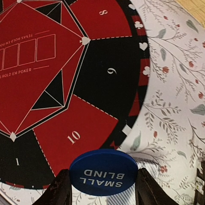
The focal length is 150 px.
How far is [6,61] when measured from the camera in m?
0.222

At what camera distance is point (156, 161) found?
0.676 feet

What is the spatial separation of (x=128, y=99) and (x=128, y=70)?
4.4cm

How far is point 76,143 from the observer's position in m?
0.209

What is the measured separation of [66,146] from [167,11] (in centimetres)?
29.8

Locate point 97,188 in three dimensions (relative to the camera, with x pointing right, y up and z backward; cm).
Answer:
(-0.3, -6.1, -9.1)

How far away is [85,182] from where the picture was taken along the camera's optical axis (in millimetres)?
76

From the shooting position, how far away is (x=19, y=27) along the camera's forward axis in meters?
0.226

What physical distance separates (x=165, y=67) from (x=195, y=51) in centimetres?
7.6

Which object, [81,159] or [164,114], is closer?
[81,159]

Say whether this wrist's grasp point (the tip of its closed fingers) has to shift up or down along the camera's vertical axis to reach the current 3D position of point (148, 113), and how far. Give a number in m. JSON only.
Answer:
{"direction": "up", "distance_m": 0.035}

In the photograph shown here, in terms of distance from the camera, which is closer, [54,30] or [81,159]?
[81,159]

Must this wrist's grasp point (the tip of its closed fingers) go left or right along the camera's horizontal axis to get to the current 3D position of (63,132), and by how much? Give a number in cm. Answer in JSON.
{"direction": "left", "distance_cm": 6.0}

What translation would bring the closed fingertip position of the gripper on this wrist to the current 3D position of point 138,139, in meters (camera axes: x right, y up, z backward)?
(0.053, -0.004, -0.115)

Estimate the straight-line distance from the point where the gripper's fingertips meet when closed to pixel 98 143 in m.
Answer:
0.115

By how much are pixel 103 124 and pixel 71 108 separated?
0.172 ft

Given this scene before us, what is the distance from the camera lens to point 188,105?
0.208 metres

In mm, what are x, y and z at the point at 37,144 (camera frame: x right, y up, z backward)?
(-104, -67, -211)

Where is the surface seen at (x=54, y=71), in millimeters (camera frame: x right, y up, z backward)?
(-76, 48, -217)

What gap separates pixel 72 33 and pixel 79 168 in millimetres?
209

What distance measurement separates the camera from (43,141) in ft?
0.692

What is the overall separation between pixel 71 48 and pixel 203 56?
0.767 ft

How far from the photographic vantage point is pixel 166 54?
21.4 centimetres

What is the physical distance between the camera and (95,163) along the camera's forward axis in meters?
0.083
